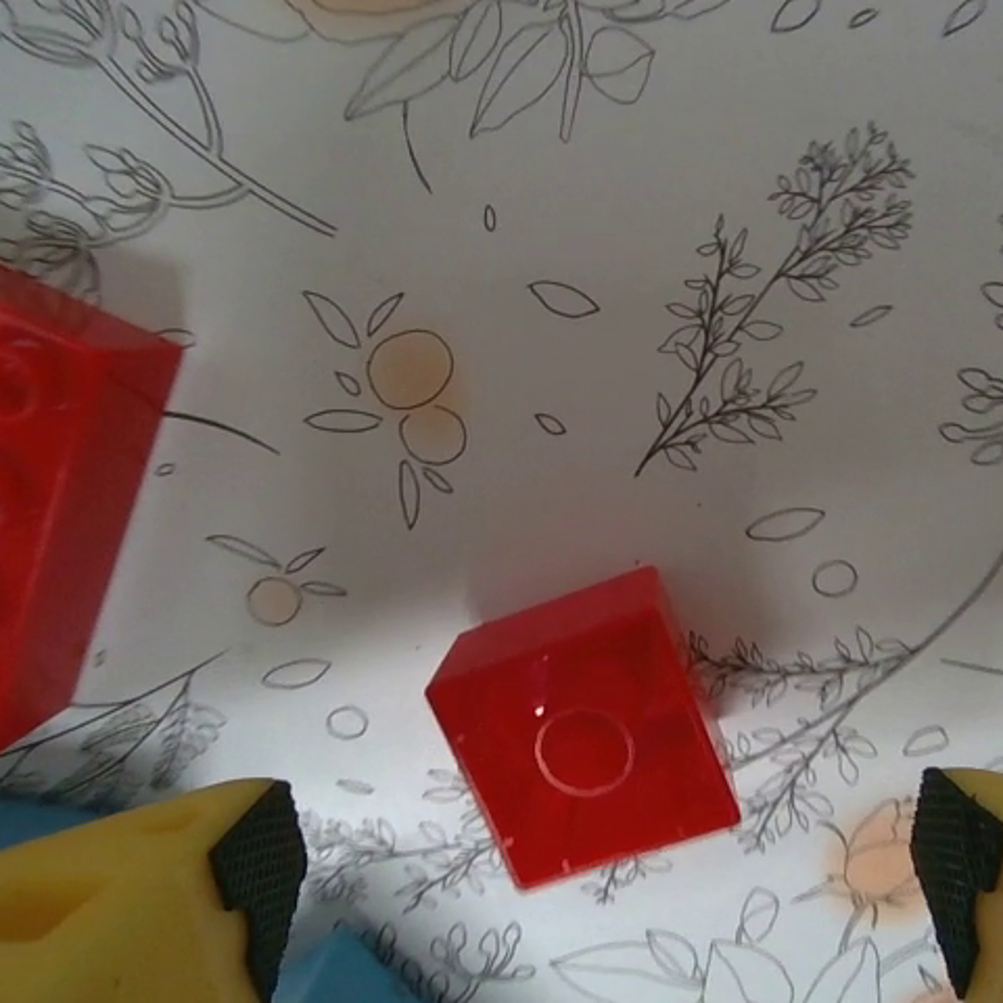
> Suppose the robot is aiming for the small red one-stud brick near 581,726 but is positioned above the longer red brick near 17,533 by mistake. To fix this, should it move right or left? Return JSON.
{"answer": "right"}
> If the camera had to dodge the longer red brick near 17,533, which way should it dodge, left or right? Return JSON.
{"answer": "right"}
> Scanning upward from the bottom edge of the image, which of the small red one-stud brick near 581,726 or the longer red brick near 17,533 do you hit last? Return JSON.
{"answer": "the longer red brick"}
